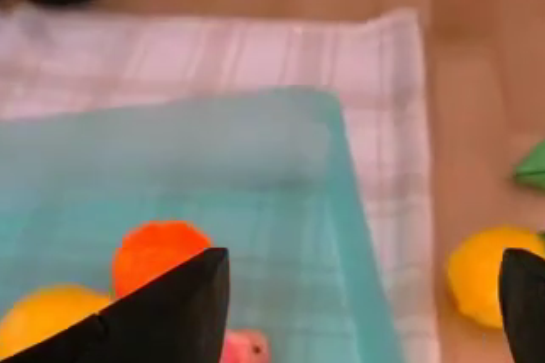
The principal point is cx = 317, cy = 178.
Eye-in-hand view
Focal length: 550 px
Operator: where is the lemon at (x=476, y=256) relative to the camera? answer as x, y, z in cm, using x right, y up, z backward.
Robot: [7.9, -3.9, -27.3]
